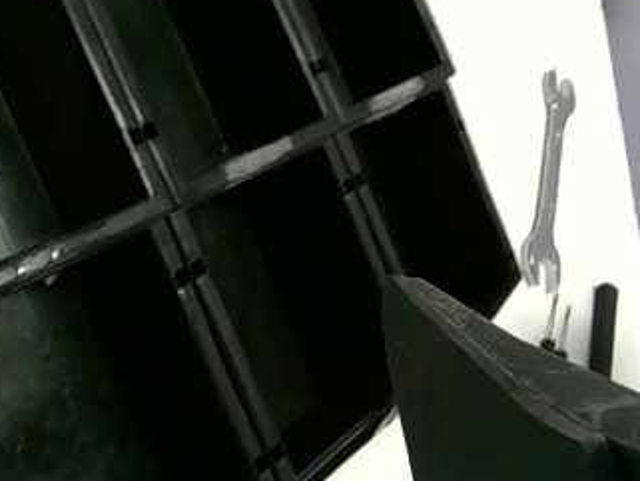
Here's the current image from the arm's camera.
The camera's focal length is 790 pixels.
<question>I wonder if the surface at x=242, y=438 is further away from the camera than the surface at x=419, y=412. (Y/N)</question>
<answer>Y.</answer>
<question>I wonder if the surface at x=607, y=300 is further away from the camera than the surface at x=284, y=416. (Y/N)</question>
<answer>Y.</answer>
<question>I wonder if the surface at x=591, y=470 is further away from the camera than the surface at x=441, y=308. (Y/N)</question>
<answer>N.</answer>
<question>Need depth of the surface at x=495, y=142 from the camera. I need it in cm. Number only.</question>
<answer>68.1</answer>
